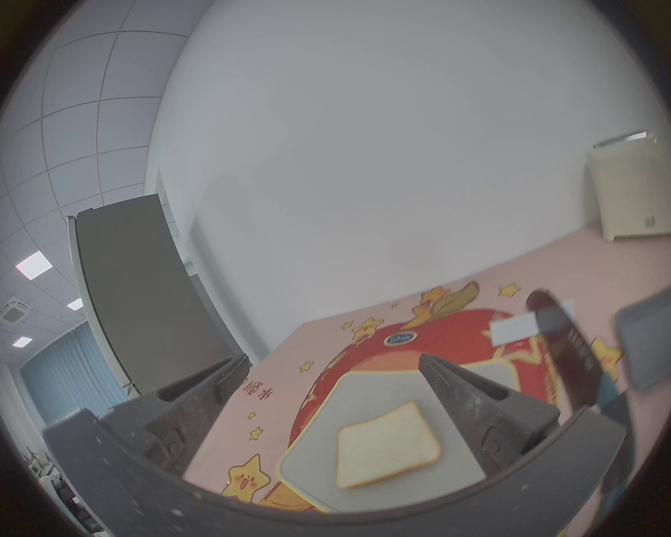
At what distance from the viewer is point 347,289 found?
1.516 feet

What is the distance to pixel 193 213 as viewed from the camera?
0.482 m

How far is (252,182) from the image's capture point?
413mm

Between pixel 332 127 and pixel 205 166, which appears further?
pixel 205 166

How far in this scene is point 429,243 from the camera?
14.86 inches

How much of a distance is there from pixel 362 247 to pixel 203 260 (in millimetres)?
526

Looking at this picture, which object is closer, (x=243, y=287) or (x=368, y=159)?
(x=368, y=159)

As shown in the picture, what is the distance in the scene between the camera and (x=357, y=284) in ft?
1.481

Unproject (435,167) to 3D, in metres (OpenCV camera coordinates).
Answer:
(0.209, -0.211, 0.318)

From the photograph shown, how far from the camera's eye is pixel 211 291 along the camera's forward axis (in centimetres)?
57.6

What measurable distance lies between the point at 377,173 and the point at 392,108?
0.493 ft

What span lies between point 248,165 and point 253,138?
0.228 ft

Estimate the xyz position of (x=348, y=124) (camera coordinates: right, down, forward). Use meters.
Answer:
(0.031, -0.308, 0.326)

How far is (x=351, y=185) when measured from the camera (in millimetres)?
372

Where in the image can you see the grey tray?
(647, 336)

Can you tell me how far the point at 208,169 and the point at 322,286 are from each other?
19.14 inches

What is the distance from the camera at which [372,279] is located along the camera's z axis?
43.8cm
